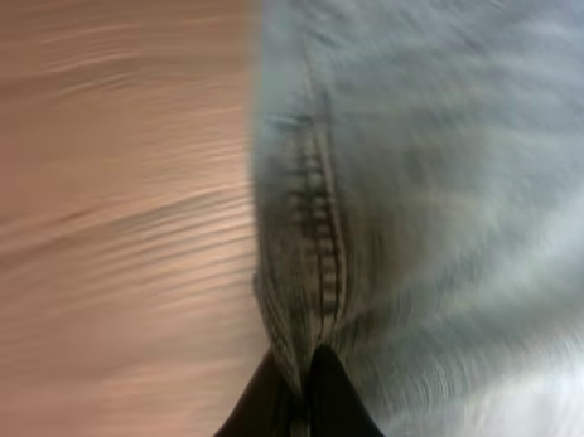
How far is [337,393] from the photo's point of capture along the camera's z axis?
69mm

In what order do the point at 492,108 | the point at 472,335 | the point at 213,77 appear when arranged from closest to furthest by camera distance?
1. the point at 492,108
2. the point at 472,335
3. the point at 213,77

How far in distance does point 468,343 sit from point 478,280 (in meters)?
0.043

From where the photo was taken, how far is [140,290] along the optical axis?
0.291 meters

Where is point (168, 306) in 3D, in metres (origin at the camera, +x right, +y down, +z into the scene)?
(-0.087, 0.062, 0.291)

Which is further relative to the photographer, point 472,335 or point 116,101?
point 116,101

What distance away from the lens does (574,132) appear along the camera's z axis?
23.3 cm

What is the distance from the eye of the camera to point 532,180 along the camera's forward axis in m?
0.241

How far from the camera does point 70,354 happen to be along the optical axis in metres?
0.292

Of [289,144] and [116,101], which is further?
[116,101]

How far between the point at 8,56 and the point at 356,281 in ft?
0.943

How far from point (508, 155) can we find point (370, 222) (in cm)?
9.2

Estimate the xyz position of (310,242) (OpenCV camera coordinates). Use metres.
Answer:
(0.013, 0.016, 0.273)

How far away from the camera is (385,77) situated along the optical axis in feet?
0.805

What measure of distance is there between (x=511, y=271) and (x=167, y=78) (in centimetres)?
26.3

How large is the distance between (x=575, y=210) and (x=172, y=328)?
27.2 cm

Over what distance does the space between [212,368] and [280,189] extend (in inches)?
5.39

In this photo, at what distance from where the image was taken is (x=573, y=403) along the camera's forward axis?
25.8cm

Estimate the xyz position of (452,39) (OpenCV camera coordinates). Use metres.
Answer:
(0.093, -0.104, 0.235)

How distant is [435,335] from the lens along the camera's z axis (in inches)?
10.46

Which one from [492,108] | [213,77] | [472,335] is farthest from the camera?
[213,77]

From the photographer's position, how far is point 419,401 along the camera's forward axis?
0.270 meters

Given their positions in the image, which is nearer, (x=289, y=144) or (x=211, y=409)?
(x=289, y=144)
